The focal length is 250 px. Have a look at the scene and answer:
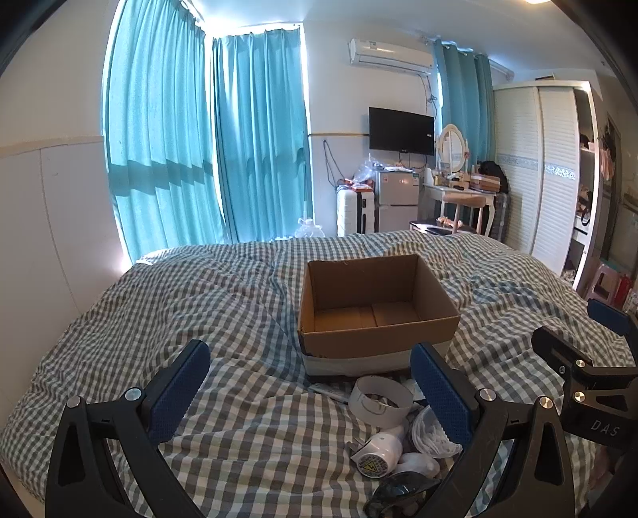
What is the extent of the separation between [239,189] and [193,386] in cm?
245.5

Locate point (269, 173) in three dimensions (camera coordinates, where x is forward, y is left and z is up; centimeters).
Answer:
(226.3, 39.5, 99.1)

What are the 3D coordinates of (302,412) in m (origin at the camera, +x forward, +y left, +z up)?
(0.241, 0.008, -0.153)

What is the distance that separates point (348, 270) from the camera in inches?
17.86

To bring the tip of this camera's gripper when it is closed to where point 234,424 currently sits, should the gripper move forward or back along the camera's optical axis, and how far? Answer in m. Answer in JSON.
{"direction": "forward", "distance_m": 0.073}

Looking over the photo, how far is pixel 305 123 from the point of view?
2.071 m

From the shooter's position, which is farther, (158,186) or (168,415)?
(158,186)

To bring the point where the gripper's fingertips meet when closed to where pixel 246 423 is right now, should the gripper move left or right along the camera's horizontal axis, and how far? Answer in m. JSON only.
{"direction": "left", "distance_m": 0.063}

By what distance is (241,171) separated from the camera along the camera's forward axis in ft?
7.234

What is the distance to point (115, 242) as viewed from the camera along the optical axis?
715 mm

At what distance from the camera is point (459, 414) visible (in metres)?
0.062

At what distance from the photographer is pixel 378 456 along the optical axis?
0.183m

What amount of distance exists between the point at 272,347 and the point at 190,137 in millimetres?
1744

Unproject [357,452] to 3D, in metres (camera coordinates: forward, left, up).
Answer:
(0.198, -0.048, -0.181)

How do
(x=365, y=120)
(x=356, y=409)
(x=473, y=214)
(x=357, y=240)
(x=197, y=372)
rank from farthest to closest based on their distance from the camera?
1. (x=473, y=214)
2. (x=365, y=120)
3. (x=357, y=240)
4. (x=356, y=409)
5. (x=197, y=372)

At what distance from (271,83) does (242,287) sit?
231.0 cm

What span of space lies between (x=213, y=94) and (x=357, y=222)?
1.875 metres

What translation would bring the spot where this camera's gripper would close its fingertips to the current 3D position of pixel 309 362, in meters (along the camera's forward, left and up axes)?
(0.186, 0.000, -0.084)

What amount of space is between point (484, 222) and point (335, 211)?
168.2cm

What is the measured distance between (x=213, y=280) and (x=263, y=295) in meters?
0.123

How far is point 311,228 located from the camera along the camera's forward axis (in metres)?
1.884

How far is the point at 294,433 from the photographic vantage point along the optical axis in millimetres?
207

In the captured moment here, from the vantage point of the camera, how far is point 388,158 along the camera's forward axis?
2.142m

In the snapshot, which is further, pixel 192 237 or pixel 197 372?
pixel 192 237

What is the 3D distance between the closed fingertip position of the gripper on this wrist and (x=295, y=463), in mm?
140

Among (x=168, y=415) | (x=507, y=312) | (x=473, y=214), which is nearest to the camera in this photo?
(x=168, y=415)
